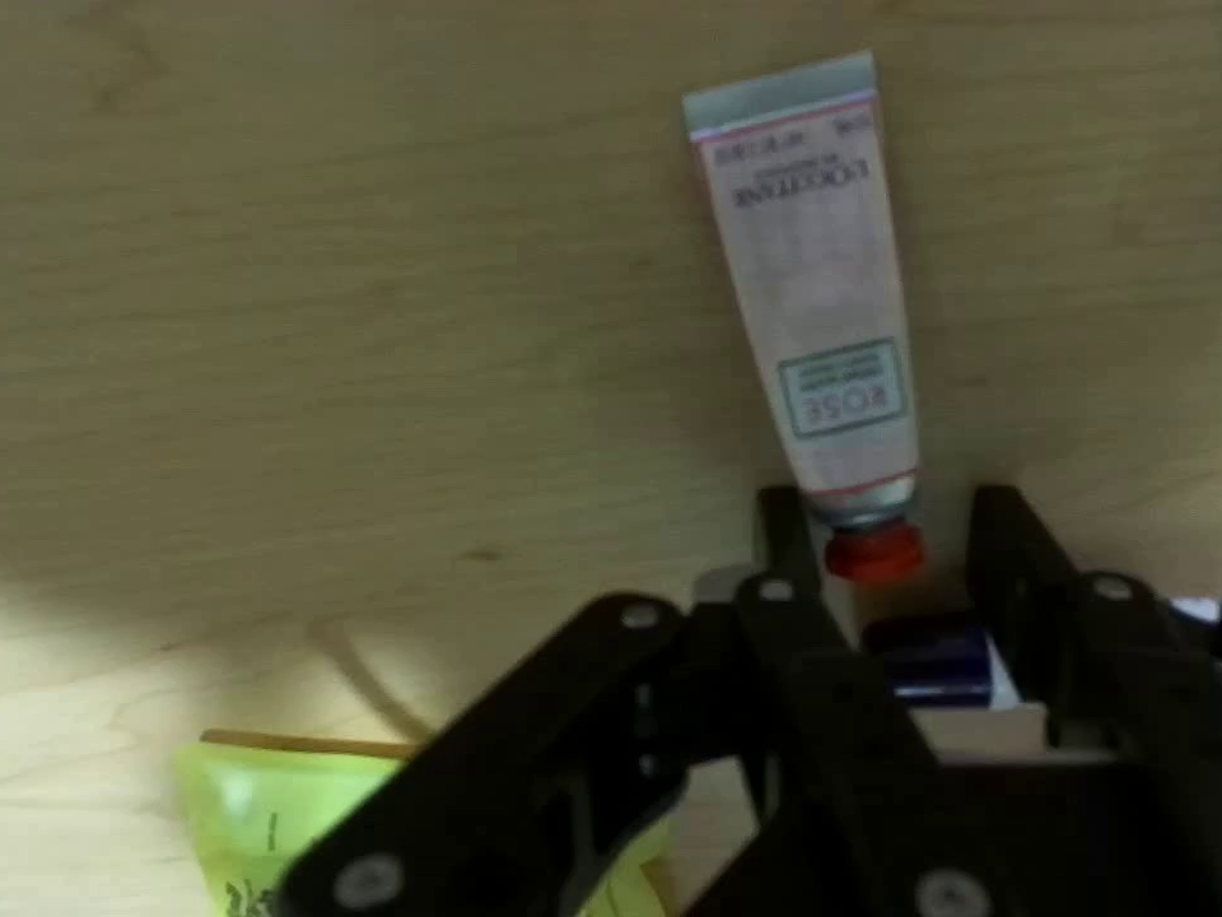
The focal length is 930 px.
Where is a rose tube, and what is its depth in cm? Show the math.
Position in the image: (811, 280)
Endpoints: (776, 75), (892, 577)
Span in the image = sqrt((892 - 776)^2 + (577 - 75)^2) = 515 px
Real span: about 8.7 cm
Distance = focal length * real span / span in the image = 930 * 8.7 / 515 = 15.7 cm
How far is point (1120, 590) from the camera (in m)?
0.13
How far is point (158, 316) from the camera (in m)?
0.16
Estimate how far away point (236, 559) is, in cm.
17.6
